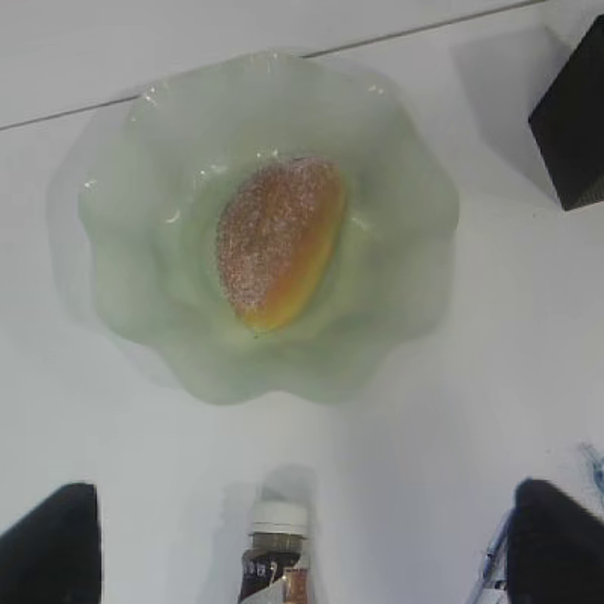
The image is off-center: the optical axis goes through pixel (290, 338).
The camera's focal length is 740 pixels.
- xyz of the bread relative to the camera, in centimetres, axes x right, y down, z forward.
= (-0.7, -6.2, 41.3)
